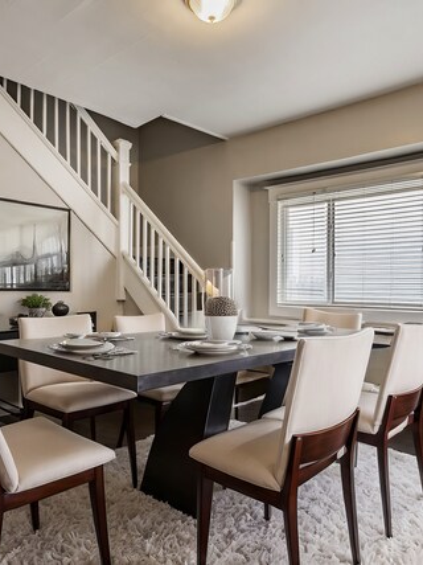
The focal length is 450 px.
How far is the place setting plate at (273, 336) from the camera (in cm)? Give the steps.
Opposite edges: (250, 334), (296, 337)
Physical size ≈ 23.6 cm
Size in the image = √((296 − 250)² + (337 − 334)²) = 46 px
Depth = focal length × physical size / size in the image = 450 × 23.6 / 46 = 230.9 cm
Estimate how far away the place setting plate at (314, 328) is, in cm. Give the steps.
Opposite edges: (297, 329), (332, 329)
Physical size ≈ 19.4 cm
Size in the image = 332 − 297 = 35 px
Depth = focal length × physical size / size in the image = 450 × 19.4 / 35 = 249.4 cm
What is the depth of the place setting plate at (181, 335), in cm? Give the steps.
Opposite edges: (161, 336), (206, 334)
Physical size ≈ 23.2 cm
Size in the image = √((206 − 161)² + (336 − 334)²) = 45 px
Depth = focal length × physical size / size in the image = 450 × 23.2 / 45 = 232.0 cm
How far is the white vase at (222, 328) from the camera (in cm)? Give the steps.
Opposite edges: (206, 325), (237, 325)
Physical size ≈ 14.9 cm
Size in the image = 237 − 206 = 31 px
Depth = focal length × physical size / size in the image = 450 × 14.9 / 31 = 216.3 cm
